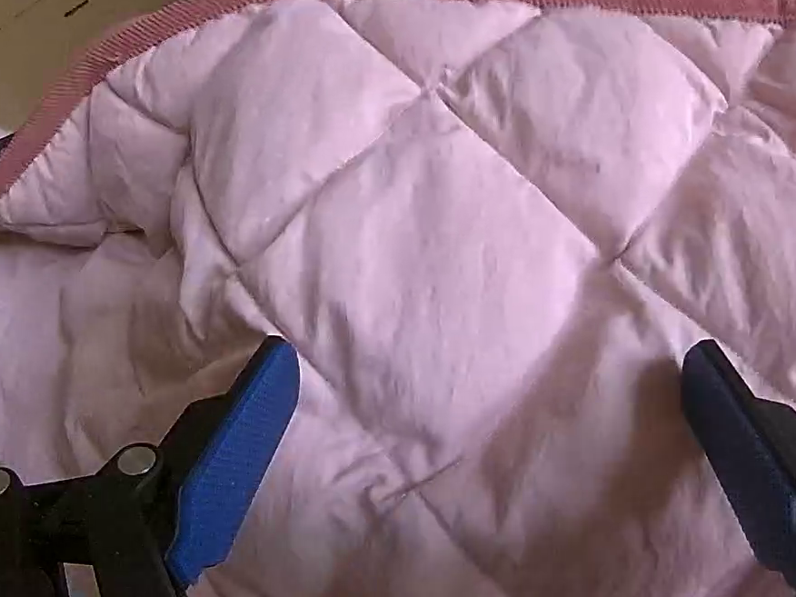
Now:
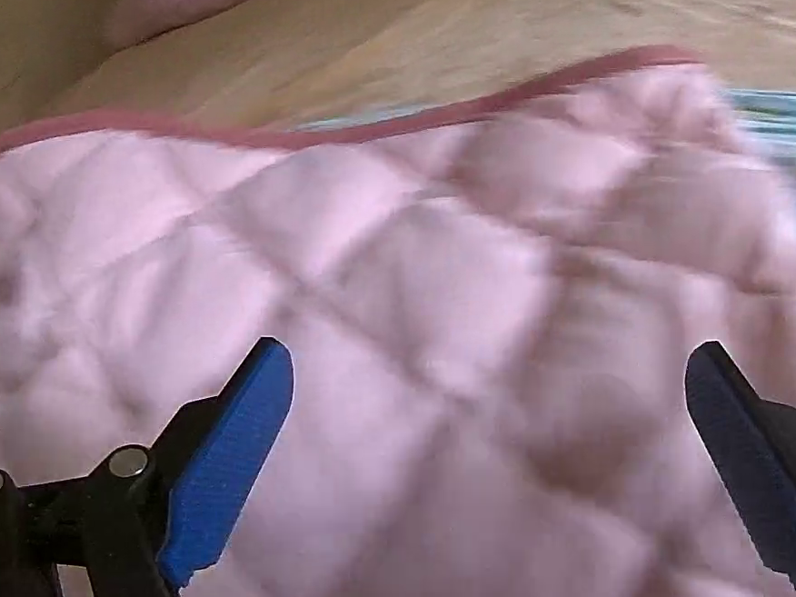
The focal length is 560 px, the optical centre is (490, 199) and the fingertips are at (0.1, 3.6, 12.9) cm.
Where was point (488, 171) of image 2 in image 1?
out of view
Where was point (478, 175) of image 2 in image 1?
out of view
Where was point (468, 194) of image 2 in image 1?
[783, 128]
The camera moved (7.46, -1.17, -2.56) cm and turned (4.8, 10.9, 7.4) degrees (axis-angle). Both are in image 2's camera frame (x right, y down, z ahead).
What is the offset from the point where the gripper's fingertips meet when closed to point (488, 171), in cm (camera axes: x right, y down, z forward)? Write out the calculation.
Same point in image 1: out of view, so can't triangulate
Depth ≈ 21.5 cm
Right of the camera = (x - centre x) · depth / focal length = (488 - 490) · 21.5 / 560 = -0.1 cm
Down from the camera = (y - centre y) · depth / focal length = (171 - 199) · 21.5 / 560 = -1.1 cm
Offset = (right, down, depth) - fingertips = (-0.1, -1.1, 21.5) - (0.1, 3.6, 12.9) = (-0.2, -4.7, 8.6) cm
Would closing now pinch that exact spot? no
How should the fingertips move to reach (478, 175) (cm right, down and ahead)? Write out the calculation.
Same point in image 1: out of view, so can't triangulate
Depth ≈ 21.6 cm
Right of the camera = (x - centre x) · depth / focal length = (478 - 490) · 21.6 / 560 = -0.5 cm
Down from the camera = (y - centre y) · depth / focal length = (175 - 199) · 21.6 / 560 = -0.9 cm
Offset = (right, down, depth) - fingertips = (-0.5, -0.9, 21.6) - (0.1, 3.6, 12.9) = (-0.6, -4.5, 8.7) cm
Would closing now pinch that exact spot? no
